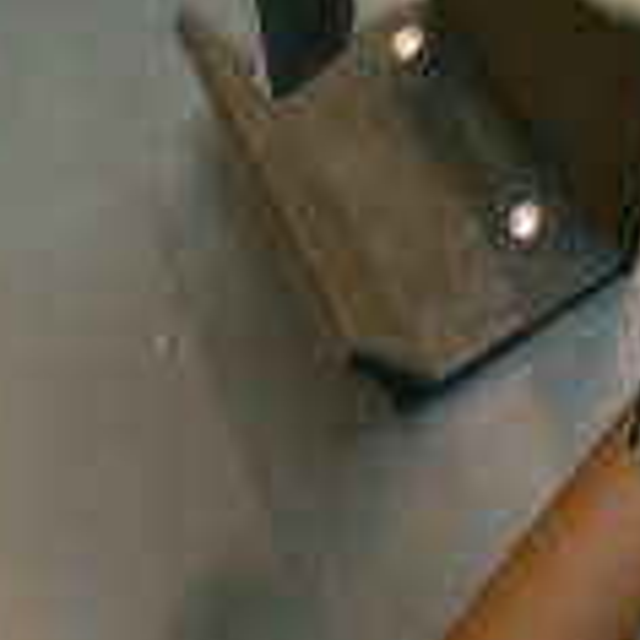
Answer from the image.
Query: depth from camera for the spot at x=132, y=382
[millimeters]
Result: about 265 millimeters
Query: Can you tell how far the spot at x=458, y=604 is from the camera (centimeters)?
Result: about 22 centimeters
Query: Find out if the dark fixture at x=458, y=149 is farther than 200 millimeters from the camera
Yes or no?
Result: yes
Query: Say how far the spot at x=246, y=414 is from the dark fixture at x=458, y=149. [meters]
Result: about 0.10 meters
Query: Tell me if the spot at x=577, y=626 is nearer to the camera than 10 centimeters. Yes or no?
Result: no
